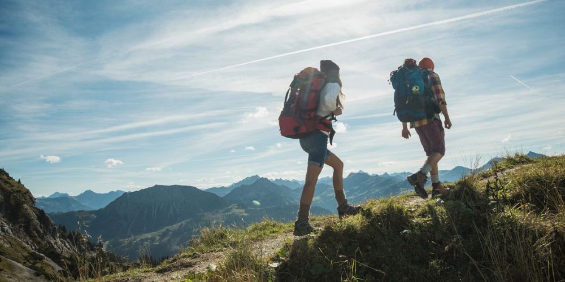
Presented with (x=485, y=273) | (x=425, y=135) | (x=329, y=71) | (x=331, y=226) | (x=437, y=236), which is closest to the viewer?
(x=485, y=273)

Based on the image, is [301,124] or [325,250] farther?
[301,124]

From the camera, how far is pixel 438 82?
6934mm

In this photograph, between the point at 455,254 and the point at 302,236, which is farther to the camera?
the point at 302,236

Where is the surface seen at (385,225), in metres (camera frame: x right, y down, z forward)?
(1.66, 1.38, 4.74)

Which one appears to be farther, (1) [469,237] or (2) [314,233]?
(2) [314,233]

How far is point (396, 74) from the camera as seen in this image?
292 inches

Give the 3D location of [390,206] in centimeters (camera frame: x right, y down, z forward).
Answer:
(190, 116, 517)

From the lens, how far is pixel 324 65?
20.0 feet

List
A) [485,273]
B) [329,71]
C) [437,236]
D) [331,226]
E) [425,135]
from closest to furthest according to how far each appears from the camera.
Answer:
[485,273]
[437,236]
[331,226]
[329,71]
[425,135]

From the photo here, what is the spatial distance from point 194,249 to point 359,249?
4.36 m

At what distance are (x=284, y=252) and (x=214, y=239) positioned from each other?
3414 mm

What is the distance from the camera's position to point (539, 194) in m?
5.25

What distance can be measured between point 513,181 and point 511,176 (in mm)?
795

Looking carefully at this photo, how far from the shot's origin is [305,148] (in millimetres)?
6059

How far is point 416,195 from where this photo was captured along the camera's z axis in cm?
844

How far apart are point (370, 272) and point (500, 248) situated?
1.73 meters

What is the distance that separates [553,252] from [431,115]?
3920 millimetres

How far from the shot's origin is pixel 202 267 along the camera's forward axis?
5074 mm

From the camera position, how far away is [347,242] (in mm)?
4594

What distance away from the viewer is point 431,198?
6938 mm

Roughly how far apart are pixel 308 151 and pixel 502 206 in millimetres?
3360

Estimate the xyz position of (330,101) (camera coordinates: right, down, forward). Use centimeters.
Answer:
(90, -75, 550)
